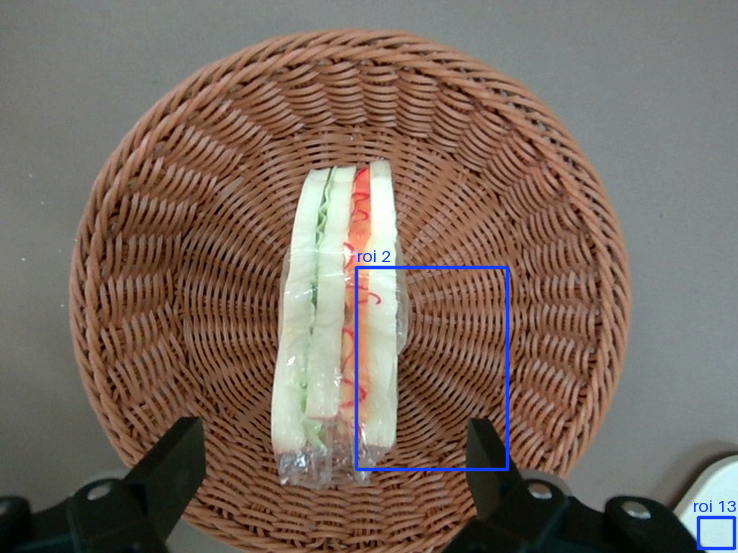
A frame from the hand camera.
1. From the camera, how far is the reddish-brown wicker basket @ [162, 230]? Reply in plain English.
25.4 centimeters.
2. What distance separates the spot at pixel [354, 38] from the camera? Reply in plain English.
Roughly 20.8 centimeters from the viewpoint.
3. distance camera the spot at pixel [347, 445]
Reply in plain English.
The camera is 16.6 centimeters from the spot at pixel [347, 445].
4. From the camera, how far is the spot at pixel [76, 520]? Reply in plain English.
Maybe 9.5 centimeters.
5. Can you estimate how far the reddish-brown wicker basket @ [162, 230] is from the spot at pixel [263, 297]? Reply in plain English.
They're about 6.9 centimeters apart.
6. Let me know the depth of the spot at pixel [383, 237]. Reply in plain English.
Looks like 20.7 centimeters.
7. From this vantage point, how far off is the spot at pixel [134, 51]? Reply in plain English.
That's 26.2 centimeters.
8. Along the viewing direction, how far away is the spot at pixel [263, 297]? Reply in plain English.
Its depth is about 27.4 centimeters.
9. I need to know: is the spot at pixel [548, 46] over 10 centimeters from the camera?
Yes
